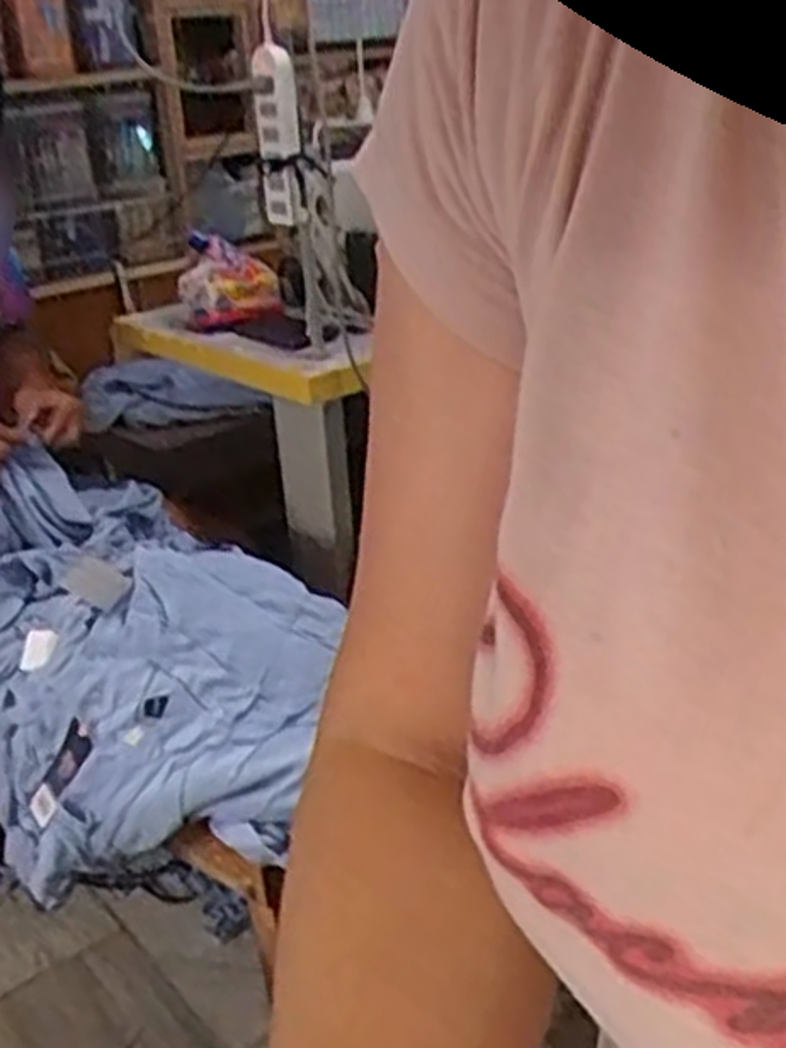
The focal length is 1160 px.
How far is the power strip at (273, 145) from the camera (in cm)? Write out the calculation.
Edge pixels: (272, 41), (283, 227)
Real size: about 22.0 cm
Size in pixels = sqrt((283 - 272)^2 + (227 - 41)^2) = 186 px
Depth = focal length * real size / size in pixels = 1160 * 22.0 / 186 = 137.2 cm
